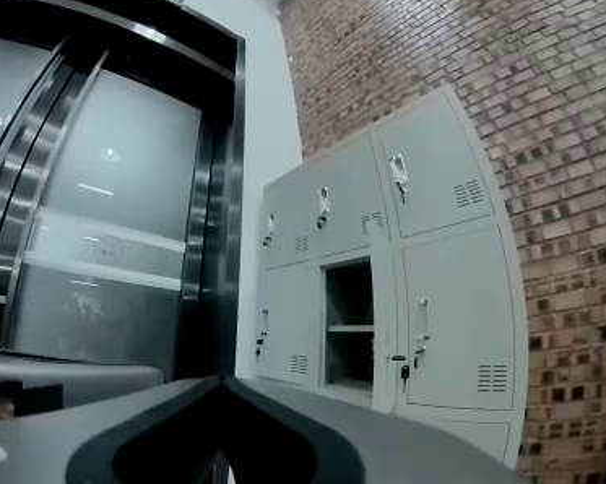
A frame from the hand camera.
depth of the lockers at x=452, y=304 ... 597 mm
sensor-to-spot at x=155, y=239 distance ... 958 mm
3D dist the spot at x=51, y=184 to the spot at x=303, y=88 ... 1899 mm
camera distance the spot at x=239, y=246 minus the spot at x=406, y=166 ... 282 mm
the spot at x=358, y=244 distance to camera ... 818 mm
